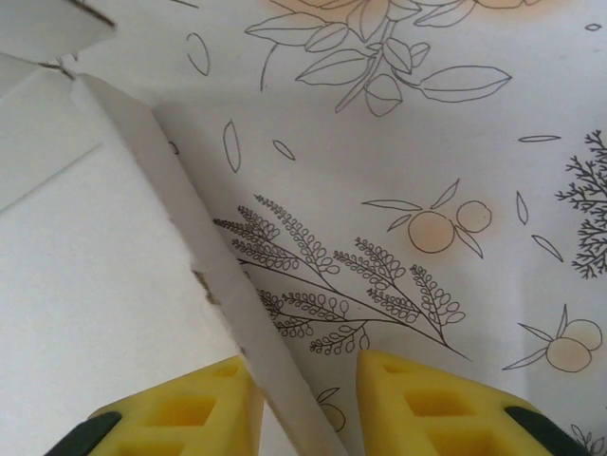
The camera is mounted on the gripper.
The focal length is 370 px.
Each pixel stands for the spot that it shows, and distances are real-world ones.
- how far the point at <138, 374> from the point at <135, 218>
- 4.7 centimeters
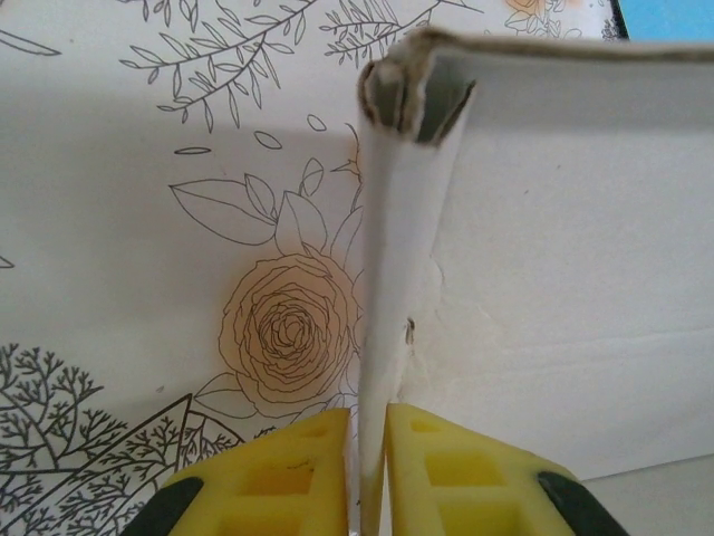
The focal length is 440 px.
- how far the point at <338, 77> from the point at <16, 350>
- 9.8 centimeters
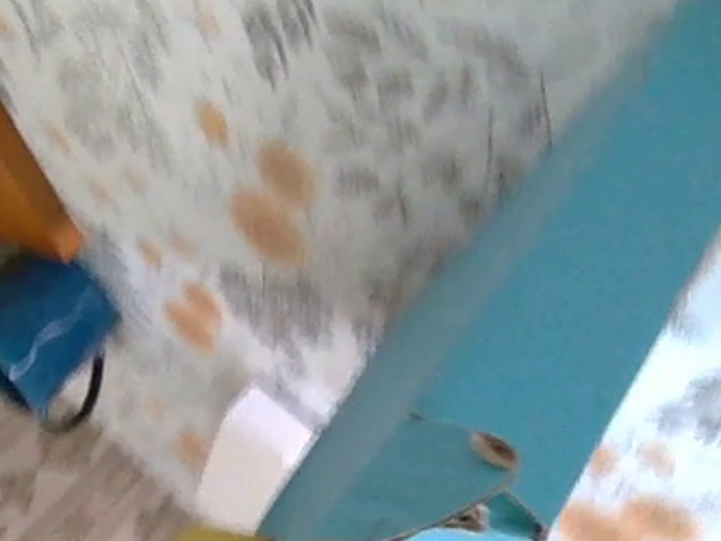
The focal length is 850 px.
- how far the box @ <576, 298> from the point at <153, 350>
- 45.7 centimeters
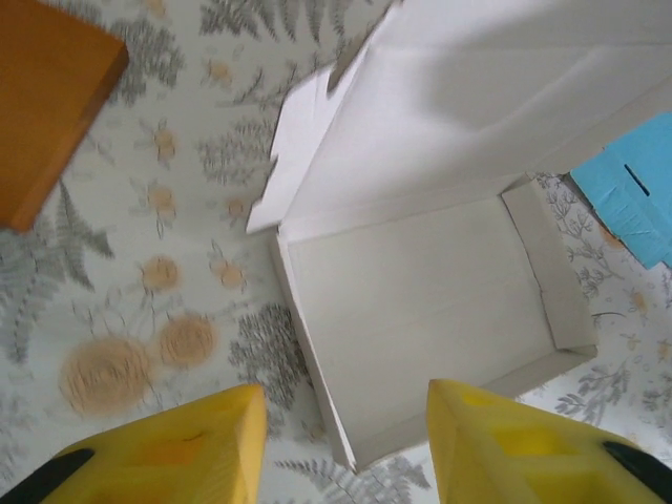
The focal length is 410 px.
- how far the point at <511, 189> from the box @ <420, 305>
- 12.0 centimeters
